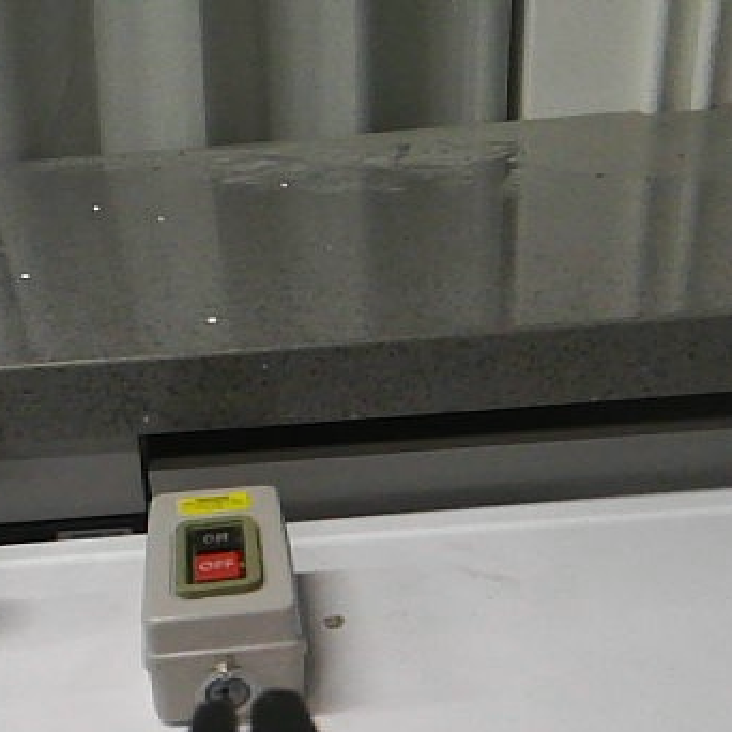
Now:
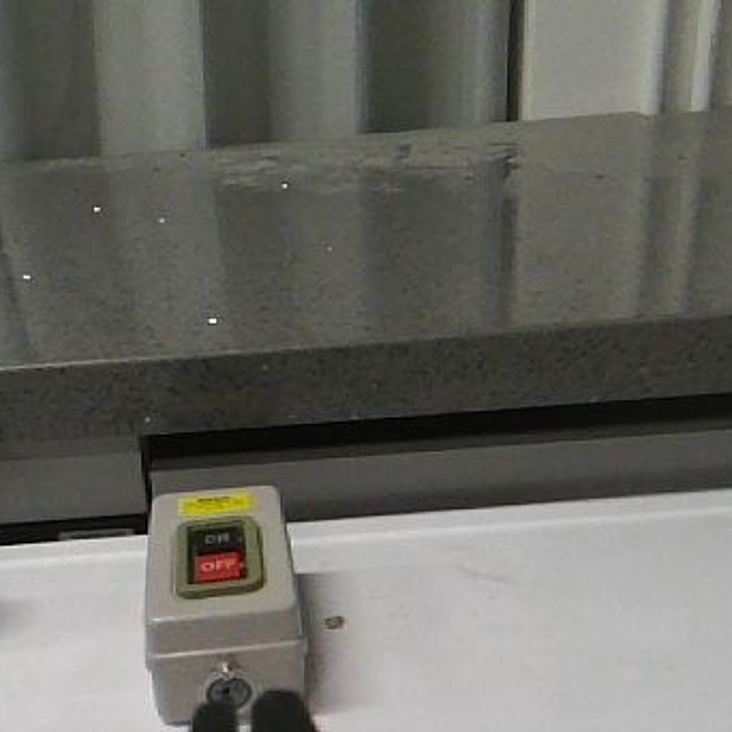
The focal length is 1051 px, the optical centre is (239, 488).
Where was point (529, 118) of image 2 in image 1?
[529, 118]
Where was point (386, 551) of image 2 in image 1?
[386, 550]
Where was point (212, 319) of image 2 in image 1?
[212, 319]
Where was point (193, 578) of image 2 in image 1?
[192, 578]
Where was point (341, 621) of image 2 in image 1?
[340, 621]
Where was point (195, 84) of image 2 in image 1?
[195, 84]
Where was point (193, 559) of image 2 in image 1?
[192, 559]
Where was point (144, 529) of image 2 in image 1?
[143, 529]
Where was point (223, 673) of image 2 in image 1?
[222, 673]
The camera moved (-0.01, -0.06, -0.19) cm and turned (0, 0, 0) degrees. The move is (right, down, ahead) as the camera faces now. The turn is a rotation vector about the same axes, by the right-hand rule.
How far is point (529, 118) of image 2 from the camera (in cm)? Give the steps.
Same point in image 1: (529, 118)
Lens distortion: small
With the camera's turn undone = (529, 118) rotated by (0, 0, 0) degrees = (529, 118)
Disparity in x = 529 - 529 = 0 px, too small to triangulate
Depth by eye ≈ 104.9 cm
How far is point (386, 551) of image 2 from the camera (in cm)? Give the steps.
Same point in image 1: (386, 550)
Lens distortion: small
With the camera's turn undone = (386, 550) rotated by (0, 0, 0) degrees = (386, 550)
Disparity in y = 550 - 551 = -1 px, too small to triangulate
Depth by eye ≈ 50.1 cm
